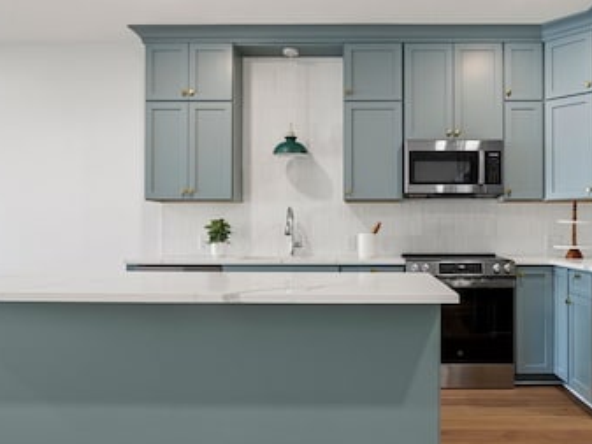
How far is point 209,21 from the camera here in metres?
4.78

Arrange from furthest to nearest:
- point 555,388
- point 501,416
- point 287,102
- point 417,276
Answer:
1. point 287,102
2. point 555,388
3. point 501,416
4. point 417,276

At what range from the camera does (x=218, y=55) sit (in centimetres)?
492

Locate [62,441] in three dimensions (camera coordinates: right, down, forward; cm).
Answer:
(-83, 79, 238)

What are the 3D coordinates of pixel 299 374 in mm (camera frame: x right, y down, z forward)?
(17, 551, 2289)

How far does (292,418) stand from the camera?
7.50ft

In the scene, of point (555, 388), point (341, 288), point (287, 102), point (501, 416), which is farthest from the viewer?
point (287, 102)

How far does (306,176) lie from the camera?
5.18 meters

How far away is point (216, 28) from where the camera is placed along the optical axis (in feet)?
16.0

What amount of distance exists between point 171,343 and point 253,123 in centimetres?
314

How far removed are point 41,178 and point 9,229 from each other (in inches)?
19.5

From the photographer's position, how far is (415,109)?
4732mm

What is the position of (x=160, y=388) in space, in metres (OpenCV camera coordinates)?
(-0.48, 0.60, 2.35)

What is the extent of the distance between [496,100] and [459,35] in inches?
21.6

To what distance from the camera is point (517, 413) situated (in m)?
3.63

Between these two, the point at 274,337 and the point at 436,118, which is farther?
the point at 436,118

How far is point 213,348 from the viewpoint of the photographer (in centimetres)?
233

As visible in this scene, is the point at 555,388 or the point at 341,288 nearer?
the point at 341,288

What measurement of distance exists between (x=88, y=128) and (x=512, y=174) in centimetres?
342

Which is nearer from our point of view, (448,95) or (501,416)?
(501,416)

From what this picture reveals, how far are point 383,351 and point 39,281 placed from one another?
1.32 meters

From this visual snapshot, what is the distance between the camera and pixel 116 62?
550cm

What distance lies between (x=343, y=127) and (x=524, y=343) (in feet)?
6.84
